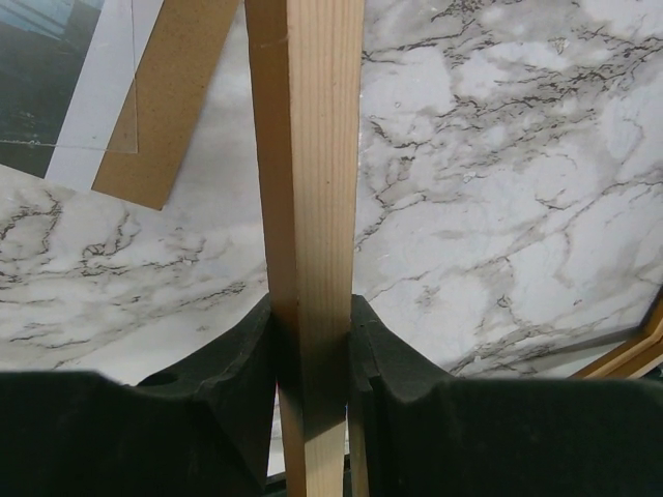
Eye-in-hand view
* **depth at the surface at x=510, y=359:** 30 cm.
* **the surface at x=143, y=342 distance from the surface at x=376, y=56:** 17 cm.
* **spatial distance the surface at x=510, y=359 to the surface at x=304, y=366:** 25 cm.
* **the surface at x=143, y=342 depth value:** 20 cm.
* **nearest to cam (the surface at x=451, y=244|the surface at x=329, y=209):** The surface at x=329, y=209.
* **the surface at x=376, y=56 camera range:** 16 cm.
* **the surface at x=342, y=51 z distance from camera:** 7 cm.
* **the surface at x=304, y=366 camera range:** 11 cm.
